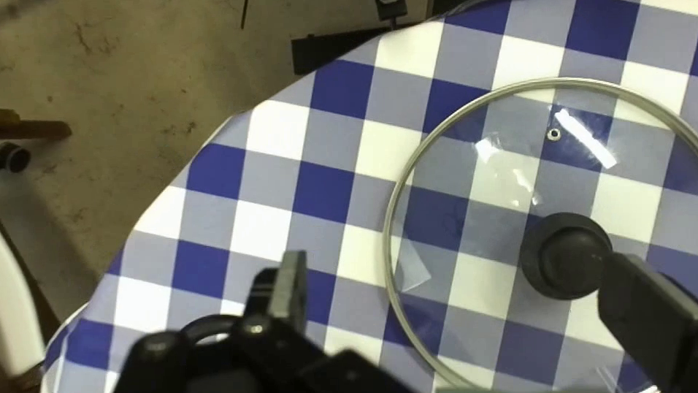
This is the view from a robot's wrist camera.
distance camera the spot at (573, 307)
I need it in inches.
The spot at (573, 307) sits 15.8 in from the camera.
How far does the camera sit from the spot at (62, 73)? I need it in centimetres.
The spot at (62, 73) is at a depth of 125.6 cm.
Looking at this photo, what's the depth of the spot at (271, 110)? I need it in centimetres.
Measured from the camera, the spot at (271, 110) is 42.3 cm away.
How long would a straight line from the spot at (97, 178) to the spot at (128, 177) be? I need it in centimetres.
From the spot at (97, 178) to the spot at (128, 177) it is 7.9 cm.
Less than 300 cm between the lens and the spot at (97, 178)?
Yep.
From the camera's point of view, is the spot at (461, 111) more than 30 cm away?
Yep.
